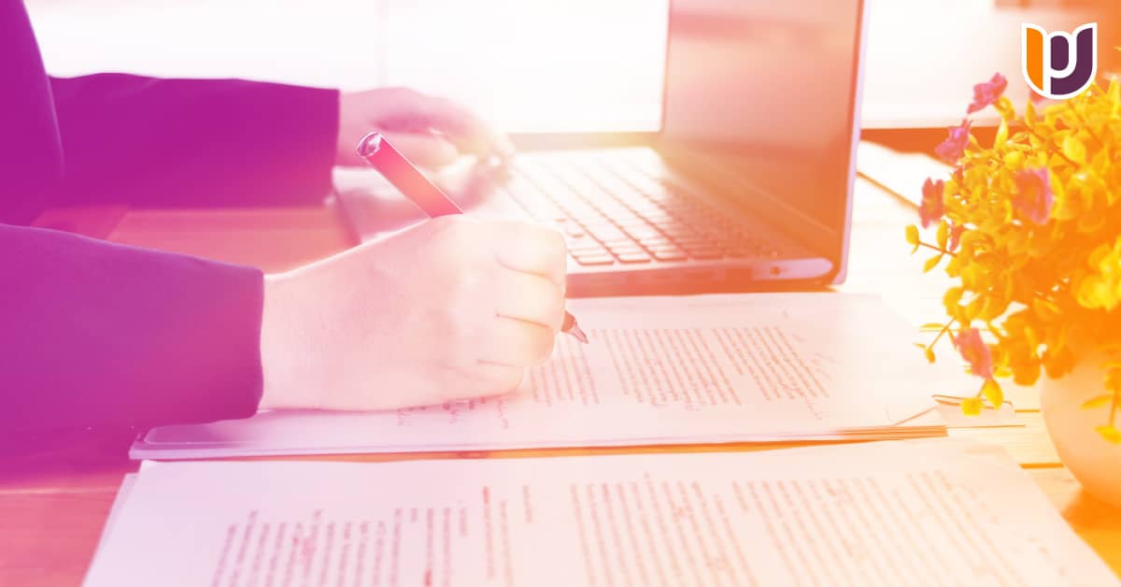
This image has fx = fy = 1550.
The depth of the white document at (646, 389) is 0.569 metres.
A straight line from the red pen at (425, 193) to the laptop keyboard at (627, 211) would be 0.228 metres long.
Of the red pen at (425, 193) and the laptop keyboard, the more distant from the viewpoint is the laptop keyboard.
Judging by eye, point (139, 424) is 0.523 metres from the camera.
